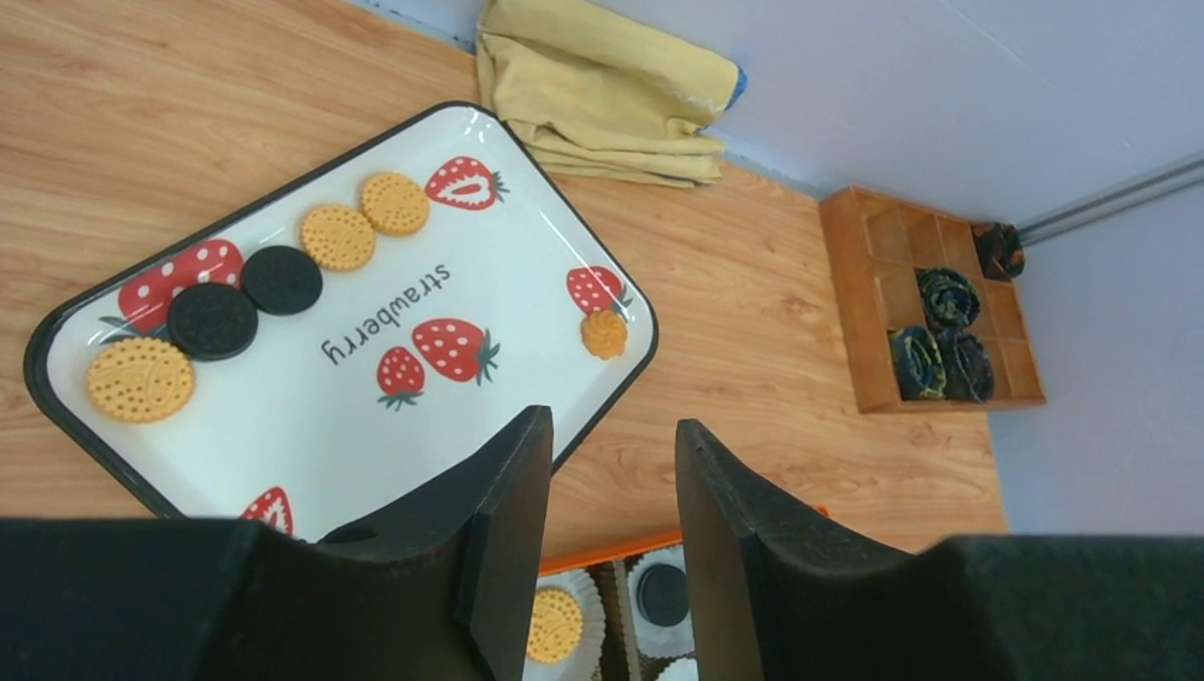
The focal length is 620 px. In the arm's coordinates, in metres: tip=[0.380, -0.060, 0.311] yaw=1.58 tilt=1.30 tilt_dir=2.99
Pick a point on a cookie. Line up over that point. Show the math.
Cookie: pixel (139, 382)
Going straight down, the gripper lands at: (370, 522)
Gap right in the picture ≈ -0.135 m
Gap up in the picture ≈ 0.062 m
Picture right, in the arm's axes = (cos(yaw), sin(yaw)) = (cos(1.58), sin(1.58)) = (-0.009, 1.000)
Picture up, in the arm's axes = (-sin(yaw), cos(yaw)) = (-1.000, -0.009)
Move = gap right × picture right + gap up × picture up = -0.135 × (-0.009, 1.000) + 0.062 × (-1.000, -0.009) = (-0.061, -0.136) m
Goal = tip + move = (0.380, -0.060) + (-0.061, -0.136) = (0.319, -0.196) m
Distance to move = √((-0.061)² + (-0.136)²) = 0.149 m
Lined up to begin with (within 0.02 m)? 0.149 ≥ 0.02, so no
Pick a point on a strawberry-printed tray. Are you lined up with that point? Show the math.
Strawberry-printed tray: pixel (374, 383)
Going straight down, the gripper lands at: (370, 522)
Gap right in the picture ≈ -0.012 m
Gap up in the picture ≈ 0.088 m
Picture right, in the arm's axes = (cos(yaw), sin(yaw)) = (cos(1.58), sin(1.58)) = (-0.009, 1.000)
Picture up, in the arm's axes = (-sin(yaw), cos(yaw)) = (-1.000, -0.009)
Move = gap right × picture right + gap up × picture up = -0.012 × (-0.009, 1.000) + 0.088 × (-1.000, -0.009) = (-0.088, -0.013) m
Goal = tip + move = (0.380, -0.060) + (-0.088, -0.013) = (0.292, -0.073) m
Distance to move = √((-0.088)² + (-0.013)²) = 0.089 m
Lined up (within 0.02 m)? 0.089 ≥ 0.02, so no
